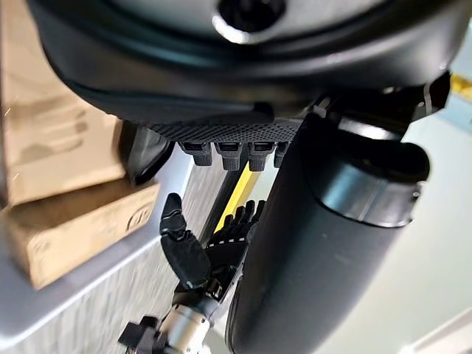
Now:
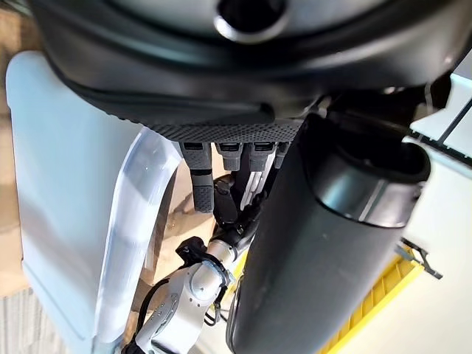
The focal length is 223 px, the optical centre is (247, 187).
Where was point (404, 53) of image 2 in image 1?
on the gripper
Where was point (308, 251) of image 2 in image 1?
on the gripper
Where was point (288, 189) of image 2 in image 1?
on the gripper
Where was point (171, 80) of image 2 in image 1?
on the gripper
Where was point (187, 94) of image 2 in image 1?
on the gripper
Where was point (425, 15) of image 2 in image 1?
on the gripper
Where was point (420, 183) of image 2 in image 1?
on the gripper
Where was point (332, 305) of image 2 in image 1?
on the gripper
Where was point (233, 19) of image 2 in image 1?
on the gripper
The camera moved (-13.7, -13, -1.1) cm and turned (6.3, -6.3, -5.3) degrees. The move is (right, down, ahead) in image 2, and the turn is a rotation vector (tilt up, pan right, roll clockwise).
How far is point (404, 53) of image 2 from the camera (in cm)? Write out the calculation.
Match in image 1: it moves with the camera, so can't triangulate
Depth by eye: about 4.7 cm
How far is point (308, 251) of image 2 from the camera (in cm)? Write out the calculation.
Match in image 1: it moves with the camera, so can't triangulate
Depth by eye: about 6.1 cm
